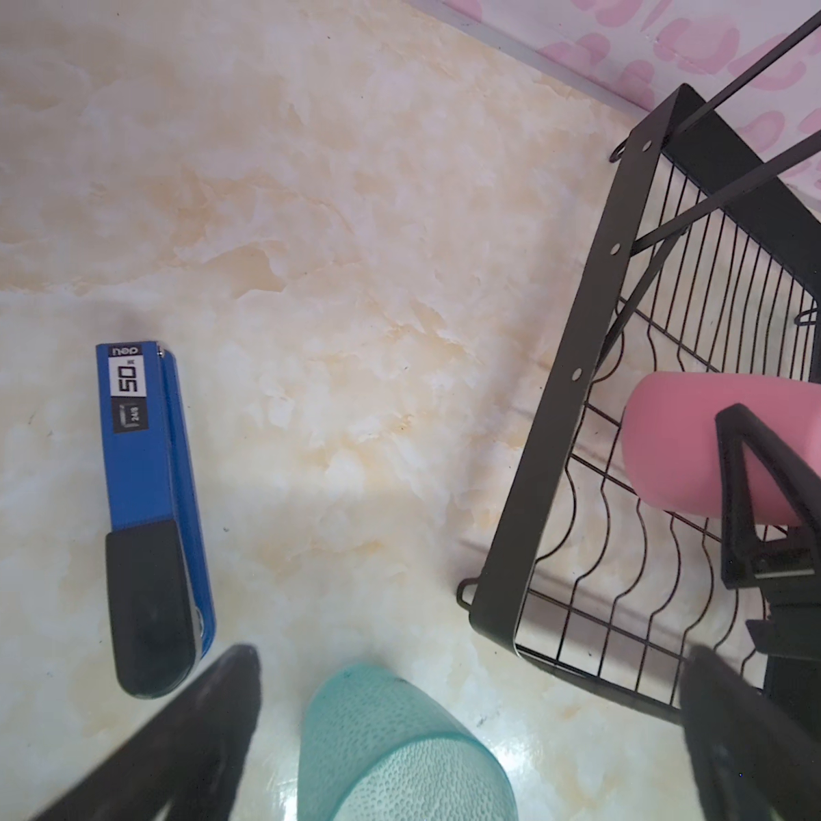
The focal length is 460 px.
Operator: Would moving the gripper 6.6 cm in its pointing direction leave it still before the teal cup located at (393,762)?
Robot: No.
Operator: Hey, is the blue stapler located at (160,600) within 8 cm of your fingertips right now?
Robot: No.
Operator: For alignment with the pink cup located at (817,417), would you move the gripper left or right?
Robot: right
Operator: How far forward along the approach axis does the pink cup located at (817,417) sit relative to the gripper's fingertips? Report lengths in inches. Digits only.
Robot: 4.7
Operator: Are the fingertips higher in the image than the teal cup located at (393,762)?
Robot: Yes.
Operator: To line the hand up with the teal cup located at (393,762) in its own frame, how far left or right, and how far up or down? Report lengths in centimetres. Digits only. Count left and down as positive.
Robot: (2.3, 8.7)
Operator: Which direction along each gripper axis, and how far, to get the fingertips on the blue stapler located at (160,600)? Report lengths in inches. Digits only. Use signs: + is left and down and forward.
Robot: (4.8, 2.4, 3.0)
